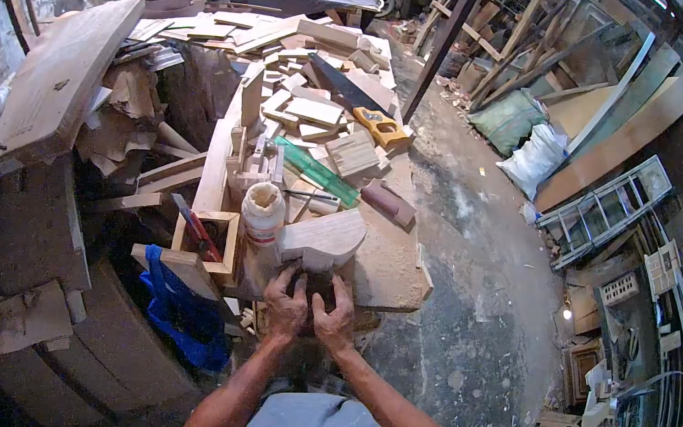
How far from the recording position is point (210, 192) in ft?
1.632

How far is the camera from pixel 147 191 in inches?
26.88

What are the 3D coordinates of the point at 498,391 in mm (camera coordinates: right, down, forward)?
(1051, 1122, 1353)

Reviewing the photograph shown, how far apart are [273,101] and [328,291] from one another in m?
0.540

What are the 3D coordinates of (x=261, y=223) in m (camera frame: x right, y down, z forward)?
(-0.137, 0.016, 0.473)

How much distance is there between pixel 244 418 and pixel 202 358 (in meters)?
0.293

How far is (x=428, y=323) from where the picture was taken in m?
1.500

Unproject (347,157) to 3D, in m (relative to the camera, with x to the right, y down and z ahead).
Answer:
(0.015, -0.133, 0.669)

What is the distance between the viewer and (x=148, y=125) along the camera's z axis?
0.710 m

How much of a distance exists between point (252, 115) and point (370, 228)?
38.5 cm

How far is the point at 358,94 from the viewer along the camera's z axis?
0.796m

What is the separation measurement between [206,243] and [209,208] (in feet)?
0.232

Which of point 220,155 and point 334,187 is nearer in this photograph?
point 220,155

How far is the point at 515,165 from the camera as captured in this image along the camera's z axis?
84.20 inches

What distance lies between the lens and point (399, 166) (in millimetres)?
746

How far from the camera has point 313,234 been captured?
494 mm

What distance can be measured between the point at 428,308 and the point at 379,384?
4.246 ft

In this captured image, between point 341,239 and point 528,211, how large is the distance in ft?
7.686

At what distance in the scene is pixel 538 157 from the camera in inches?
76.84
